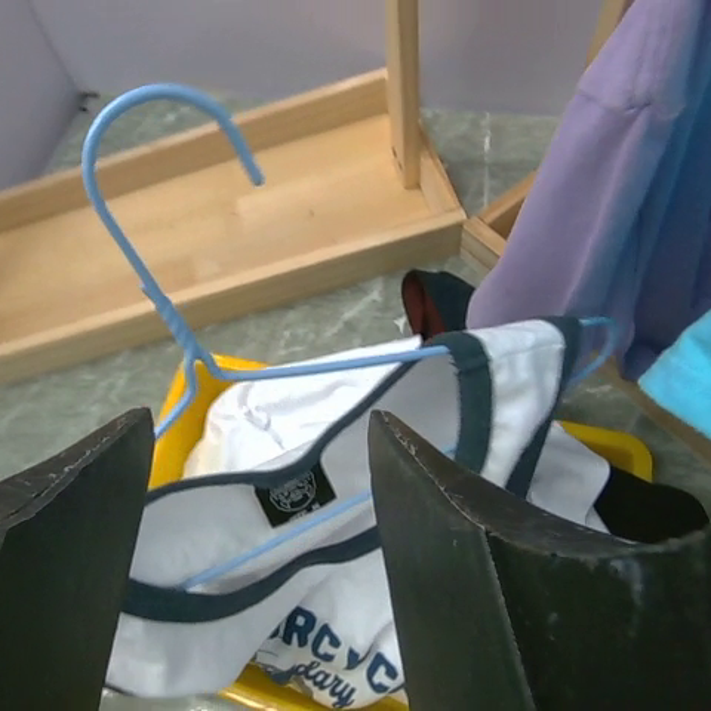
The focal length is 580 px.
How far apart are the fingertips and the yellow tray at (624,451)? Report lengths in centimetres. A rough figure will do. Just the number. 36
If the gripper were to line up with the white cloth at (231,588), would it shift left or right? left
Estimate depth: the white cloth at (231,588). Report lengths in centimetres. A rough figure will do. Just the number. 29
